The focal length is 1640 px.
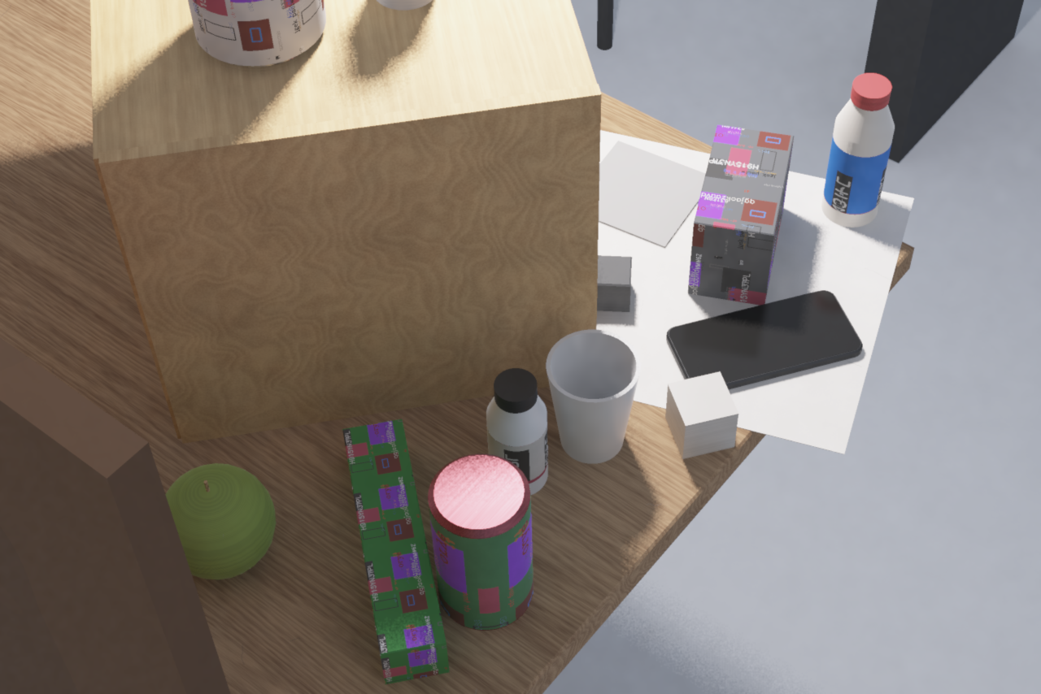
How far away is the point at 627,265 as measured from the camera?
1.293 meters

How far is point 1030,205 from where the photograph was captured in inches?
103.70

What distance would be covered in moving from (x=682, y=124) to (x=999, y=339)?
65.9cm

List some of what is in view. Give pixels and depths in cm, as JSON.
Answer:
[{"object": "phone", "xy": [766, 340], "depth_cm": 127.2}, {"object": "bottle", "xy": [859, 153], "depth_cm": 129.7}]

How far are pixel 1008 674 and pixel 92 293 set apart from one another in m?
1.320

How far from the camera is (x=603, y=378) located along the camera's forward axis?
3.965 ft

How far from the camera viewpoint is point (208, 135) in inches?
40.33

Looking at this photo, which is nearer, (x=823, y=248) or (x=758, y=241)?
(x=758, y=241)

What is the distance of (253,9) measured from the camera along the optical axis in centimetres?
102.3

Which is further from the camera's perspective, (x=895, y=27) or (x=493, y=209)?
(x=895, y=27)

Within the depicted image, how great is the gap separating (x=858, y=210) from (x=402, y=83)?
18.23 inches

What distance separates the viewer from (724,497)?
2.280 metres

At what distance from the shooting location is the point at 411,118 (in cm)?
103.0

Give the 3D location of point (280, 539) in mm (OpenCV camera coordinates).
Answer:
(-172, 138, 1173)

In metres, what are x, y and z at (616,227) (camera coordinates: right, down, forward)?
(0.080, -0.099, 1.364)

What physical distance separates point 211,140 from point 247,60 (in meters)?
0.067

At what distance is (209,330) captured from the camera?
3.744 ft

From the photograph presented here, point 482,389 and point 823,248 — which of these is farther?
point 823,248
